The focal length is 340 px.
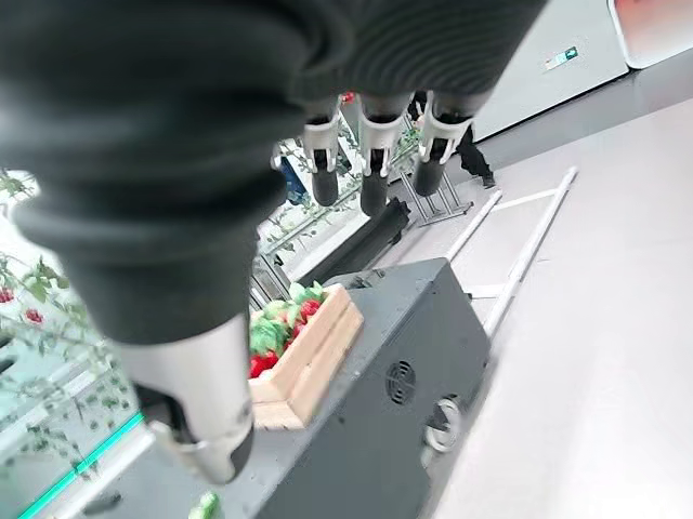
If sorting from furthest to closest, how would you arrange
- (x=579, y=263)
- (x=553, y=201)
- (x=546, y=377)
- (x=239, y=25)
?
(x=553, y=201), (x=579, y=263), (x=546, y=377), (x=239, y=25)

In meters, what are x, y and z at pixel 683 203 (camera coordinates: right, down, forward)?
(1.240, -0.254, 1.185)

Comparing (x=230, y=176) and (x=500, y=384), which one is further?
(x=500, y=384)

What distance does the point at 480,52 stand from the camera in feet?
0.239

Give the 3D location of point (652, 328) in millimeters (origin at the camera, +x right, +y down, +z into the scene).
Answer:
(807, 131, 853)

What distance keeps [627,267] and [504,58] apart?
1.355 m

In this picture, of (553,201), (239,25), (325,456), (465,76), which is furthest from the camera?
(553,201)

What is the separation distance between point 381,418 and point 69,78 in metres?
0.813

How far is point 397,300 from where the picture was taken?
1015 mm

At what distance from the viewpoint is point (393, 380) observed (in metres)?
0.818

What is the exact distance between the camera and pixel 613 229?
4.294ft

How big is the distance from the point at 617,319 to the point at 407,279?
1.870 ft

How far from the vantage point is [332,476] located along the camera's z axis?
65.6 centimetres

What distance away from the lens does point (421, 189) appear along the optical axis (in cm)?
18.0

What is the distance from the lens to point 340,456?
0.677 m

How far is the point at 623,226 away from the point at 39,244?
169.1cm

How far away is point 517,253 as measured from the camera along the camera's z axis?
64.23 inches

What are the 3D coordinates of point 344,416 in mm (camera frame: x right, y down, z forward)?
(31, 293, 710)

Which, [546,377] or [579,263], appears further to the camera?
[579,263]

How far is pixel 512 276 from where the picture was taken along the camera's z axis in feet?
4.739

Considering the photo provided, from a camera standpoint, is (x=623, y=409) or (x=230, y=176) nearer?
(x=230, y=176)

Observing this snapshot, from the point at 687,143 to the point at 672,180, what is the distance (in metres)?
0.371

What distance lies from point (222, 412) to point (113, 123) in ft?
0.170
